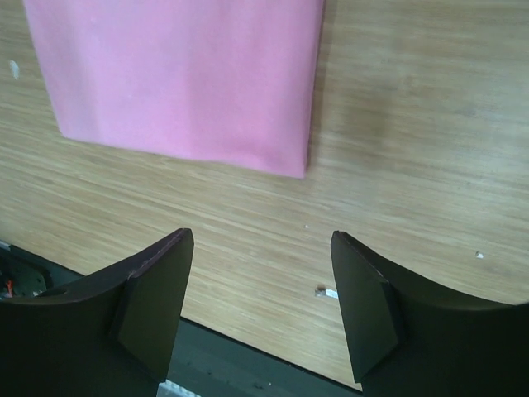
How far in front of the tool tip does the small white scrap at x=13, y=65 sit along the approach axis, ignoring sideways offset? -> about 0.196 m
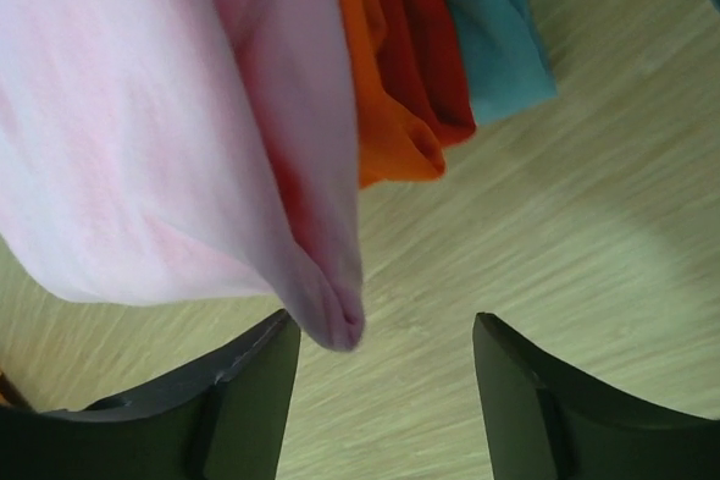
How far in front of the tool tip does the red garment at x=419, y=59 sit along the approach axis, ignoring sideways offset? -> about 0.068 m
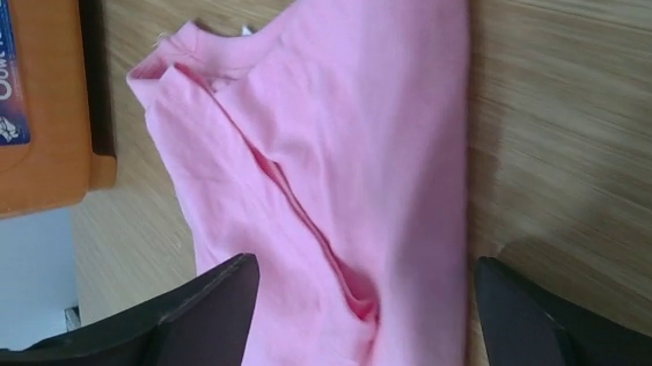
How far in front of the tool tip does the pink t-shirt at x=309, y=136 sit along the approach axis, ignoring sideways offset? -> about 0.058 m
